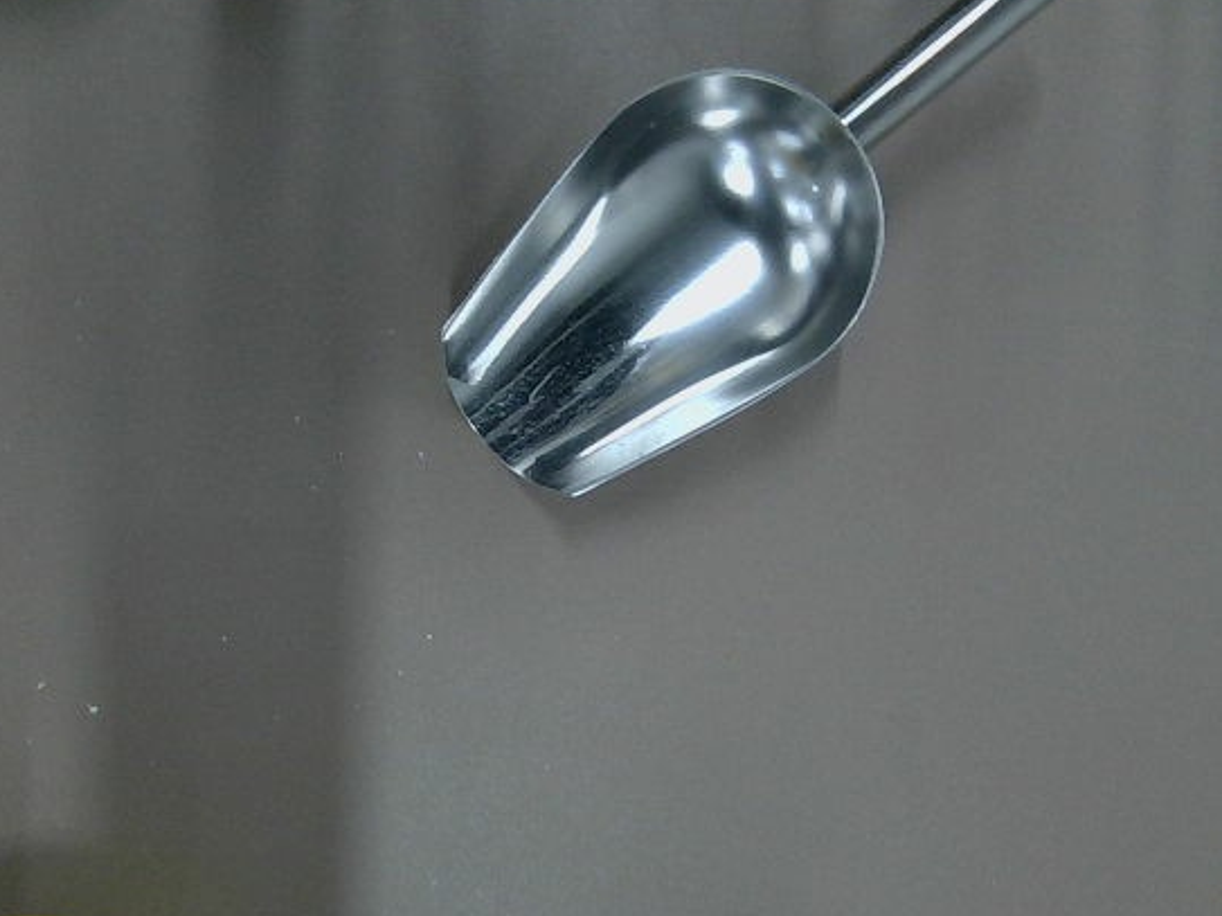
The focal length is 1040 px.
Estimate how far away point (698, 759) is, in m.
0.367
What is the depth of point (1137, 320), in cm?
36.2
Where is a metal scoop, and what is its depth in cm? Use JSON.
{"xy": [698, 259], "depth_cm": 33.0}
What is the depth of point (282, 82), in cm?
35.0
